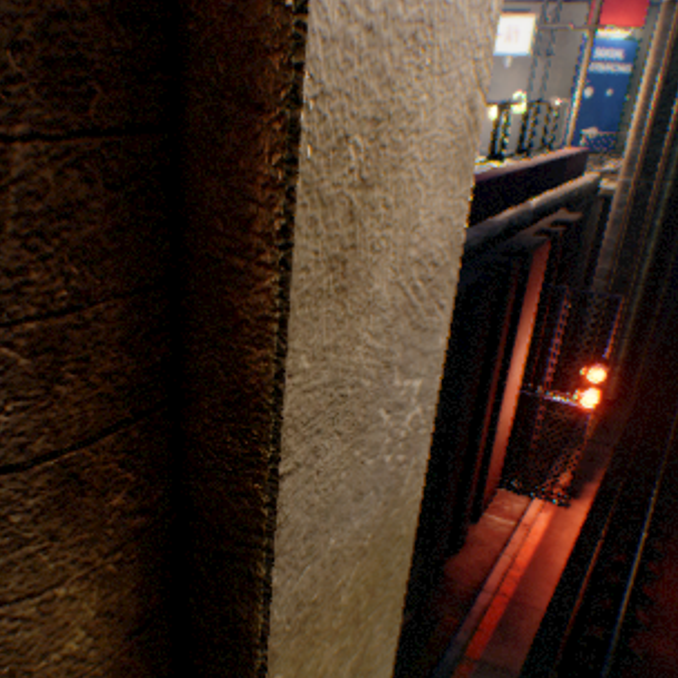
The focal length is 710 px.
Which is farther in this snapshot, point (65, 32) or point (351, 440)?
point (351, 440)

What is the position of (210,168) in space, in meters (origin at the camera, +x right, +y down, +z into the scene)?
(-0.36, -0.45, 1.97)

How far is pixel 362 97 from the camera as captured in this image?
209 cm

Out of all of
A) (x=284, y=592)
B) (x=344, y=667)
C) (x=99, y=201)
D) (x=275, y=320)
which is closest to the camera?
(x=99, y=201)

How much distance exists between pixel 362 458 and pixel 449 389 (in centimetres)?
887

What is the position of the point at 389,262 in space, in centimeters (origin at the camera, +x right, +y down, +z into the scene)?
(16, -25, 255)

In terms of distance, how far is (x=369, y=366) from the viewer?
103 inches

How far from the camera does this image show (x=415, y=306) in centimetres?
292

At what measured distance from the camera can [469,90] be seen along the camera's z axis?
289 cm

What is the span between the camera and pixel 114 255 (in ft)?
6.05

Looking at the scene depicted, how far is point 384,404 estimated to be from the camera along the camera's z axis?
9.36ft

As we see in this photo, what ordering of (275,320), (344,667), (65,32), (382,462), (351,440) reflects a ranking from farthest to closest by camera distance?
(344,667), (382,462), (351,440), (275,320), (65,32)

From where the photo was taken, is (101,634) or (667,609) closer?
(101,634)

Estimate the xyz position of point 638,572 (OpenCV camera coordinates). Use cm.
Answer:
(673, 540, 1684)

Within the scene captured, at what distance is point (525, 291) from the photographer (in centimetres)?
1441

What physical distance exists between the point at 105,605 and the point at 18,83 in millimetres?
1502

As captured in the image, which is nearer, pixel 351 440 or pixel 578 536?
pixel 351 440

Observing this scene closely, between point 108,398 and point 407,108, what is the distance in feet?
4.28

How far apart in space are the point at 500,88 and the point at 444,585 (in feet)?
83.4

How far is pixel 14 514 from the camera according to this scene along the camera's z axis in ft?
5.74

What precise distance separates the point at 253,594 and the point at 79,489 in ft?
2.46

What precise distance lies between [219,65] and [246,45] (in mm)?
92

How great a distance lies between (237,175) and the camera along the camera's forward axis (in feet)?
6.35
